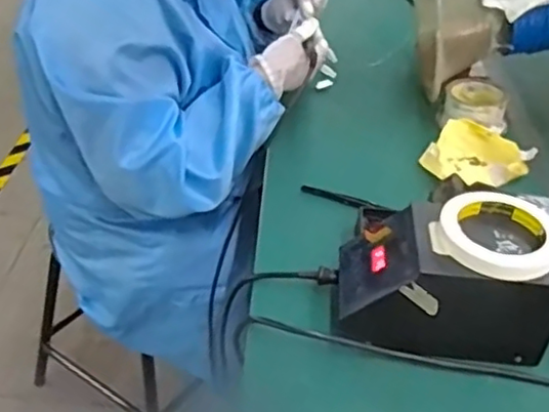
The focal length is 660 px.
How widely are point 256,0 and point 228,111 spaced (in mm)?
390

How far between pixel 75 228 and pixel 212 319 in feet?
0.832

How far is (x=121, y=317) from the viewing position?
40.79 inches

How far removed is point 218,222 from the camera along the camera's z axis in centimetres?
98.1

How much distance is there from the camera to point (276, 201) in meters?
0.792

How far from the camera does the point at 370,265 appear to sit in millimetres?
608

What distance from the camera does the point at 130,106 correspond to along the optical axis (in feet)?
2.588

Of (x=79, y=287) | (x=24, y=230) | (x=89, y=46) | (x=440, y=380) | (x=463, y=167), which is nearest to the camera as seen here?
(x=440, y=380)

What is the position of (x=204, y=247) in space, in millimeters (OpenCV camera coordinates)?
(-104, 62, 981)

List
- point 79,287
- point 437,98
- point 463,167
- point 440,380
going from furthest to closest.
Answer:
1. point 79,287
2. point 437,98
3. point 463,167
4. point 440,380

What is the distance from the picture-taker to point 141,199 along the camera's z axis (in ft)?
2.831

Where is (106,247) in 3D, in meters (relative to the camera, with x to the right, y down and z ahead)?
(-0.263, 0.065, 1.030)

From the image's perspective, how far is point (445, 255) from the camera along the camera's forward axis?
56.1 centimetres

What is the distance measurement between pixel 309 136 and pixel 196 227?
0.222m

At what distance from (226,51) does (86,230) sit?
35.4 cm

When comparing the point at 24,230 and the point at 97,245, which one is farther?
the point at 24,230

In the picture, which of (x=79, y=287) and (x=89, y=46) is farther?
(x=79, y=287)

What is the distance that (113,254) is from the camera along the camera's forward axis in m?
1.025

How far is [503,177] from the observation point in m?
0.830

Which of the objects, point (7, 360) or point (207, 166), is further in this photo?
point (7, 360)

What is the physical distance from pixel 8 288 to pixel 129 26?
1106 mm

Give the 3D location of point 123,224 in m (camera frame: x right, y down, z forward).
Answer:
(-0.228, 0.029, 0.997)

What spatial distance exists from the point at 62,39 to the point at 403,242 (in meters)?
0.477
